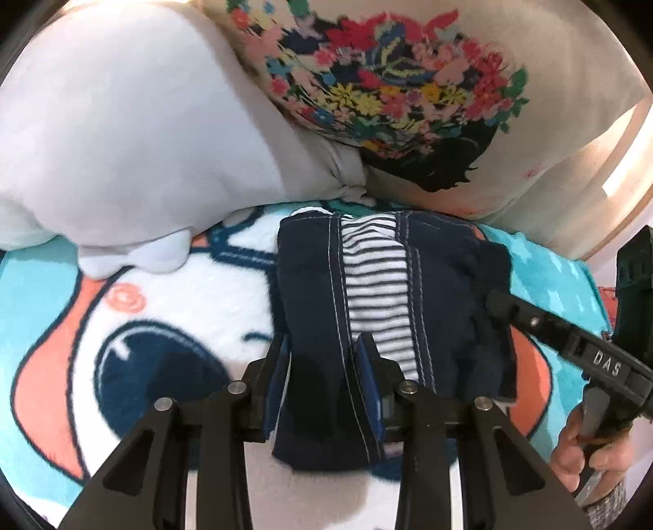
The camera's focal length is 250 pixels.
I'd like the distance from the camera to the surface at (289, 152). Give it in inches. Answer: 6.3
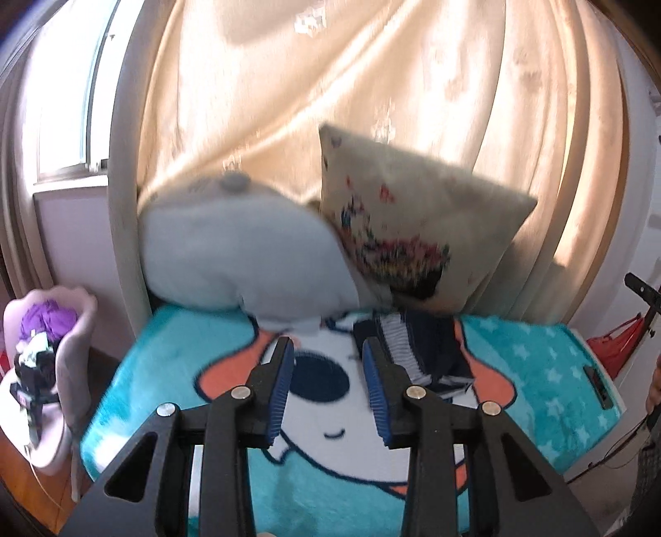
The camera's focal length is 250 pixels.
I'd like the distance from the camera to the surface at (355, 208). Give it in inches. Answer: 14.4
